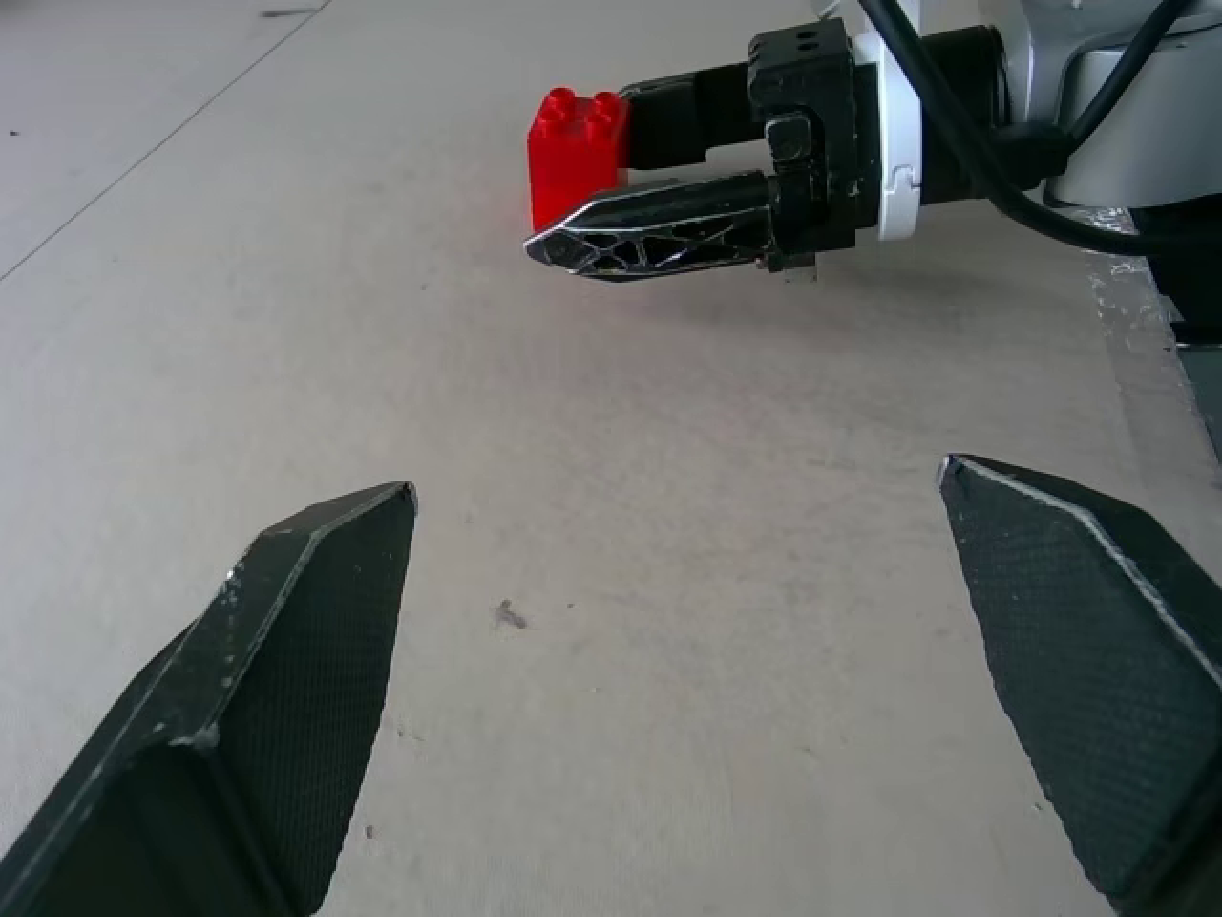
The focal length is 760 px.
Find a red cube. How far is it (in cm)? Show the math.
Location: (571, 144)
Opposite edges: (527, 160), (623, 160)
Size in pixels = 623 - 527 = 96 px
Real size ~ 2.9 cm
Depth = focal length * real size / size in pixels = 760 * 2.9 / 96 = 23.0 cm
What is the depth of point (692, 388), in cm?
22.8
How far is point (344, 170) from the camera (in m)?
0.322
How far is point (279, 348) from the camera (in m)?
0.250
